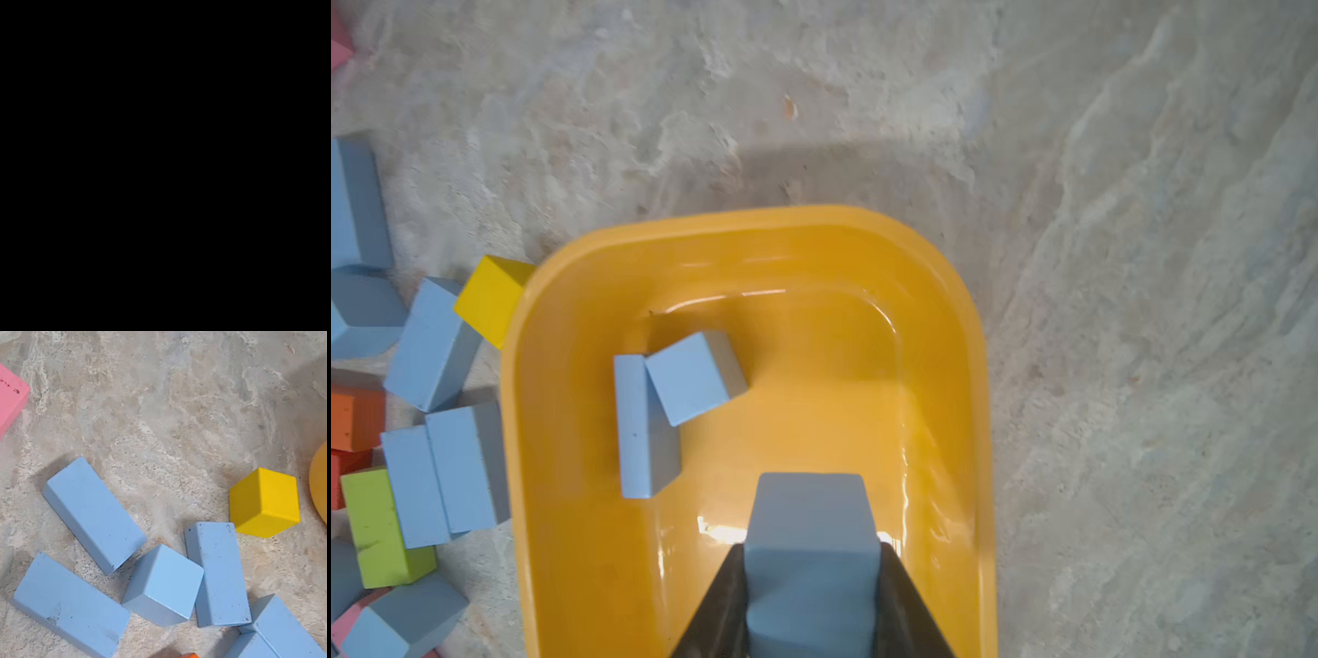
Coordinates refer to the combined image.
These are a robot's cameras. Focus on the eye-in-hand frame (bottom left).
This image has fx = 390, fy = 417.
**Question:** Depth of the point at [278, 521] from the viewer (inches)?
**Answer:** Close to 10.1 in.

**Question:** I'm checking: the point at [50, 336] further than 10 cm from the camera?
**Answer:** yes

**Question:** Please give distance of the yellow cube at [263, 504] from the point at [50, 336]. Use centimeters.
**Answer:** The distance is about 16.5 cm.

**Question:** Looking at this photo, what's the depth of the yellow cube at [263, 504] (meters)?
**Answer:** Approximately 0.249 m.

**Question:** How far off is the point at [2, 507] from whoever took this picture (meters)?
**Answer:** It's 0.199 m away.

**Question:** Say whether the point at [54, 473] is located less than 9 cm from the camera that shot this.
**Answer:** no

